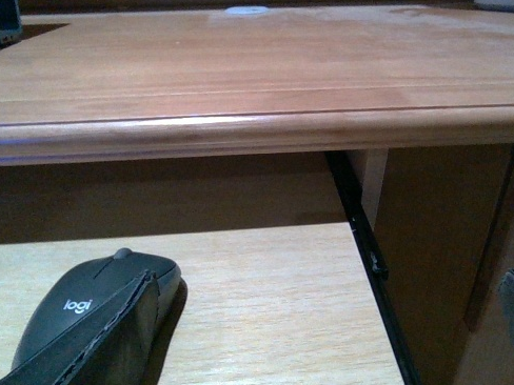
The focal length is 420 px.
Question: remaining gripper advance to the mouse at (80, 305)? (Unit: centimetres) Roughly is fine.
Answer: 5

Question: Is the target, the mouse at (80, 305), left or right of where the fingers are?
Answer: left

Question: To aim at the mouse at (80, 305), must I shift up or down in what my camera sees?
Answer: down

